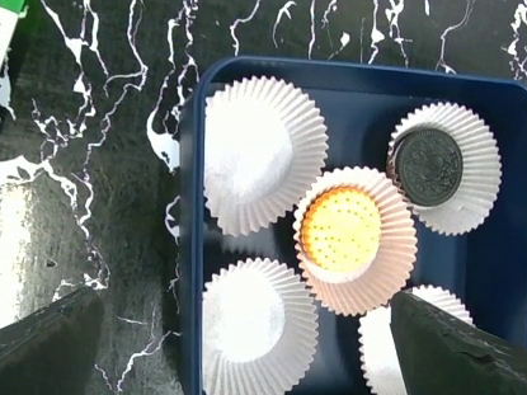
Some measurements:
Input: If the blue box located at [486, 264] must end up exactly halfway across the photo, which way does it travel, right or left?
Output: Left
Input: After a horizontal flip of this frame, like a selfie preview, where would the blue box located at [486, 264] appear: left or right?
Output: Left
